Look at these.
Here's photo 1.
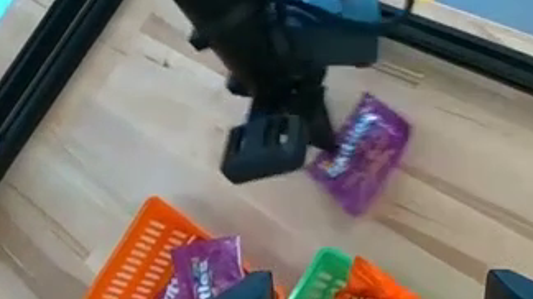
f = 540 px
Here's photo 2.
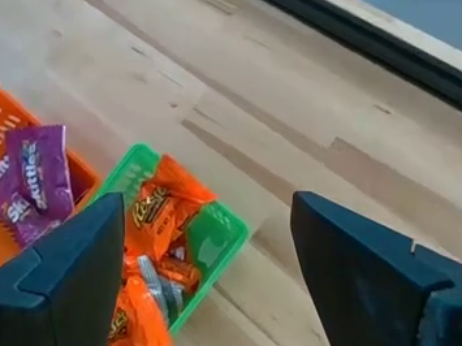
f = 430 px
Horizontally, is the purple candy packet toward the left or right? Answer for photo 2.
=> left
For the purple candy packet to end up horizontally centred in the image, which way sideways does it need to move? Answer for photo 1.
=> left
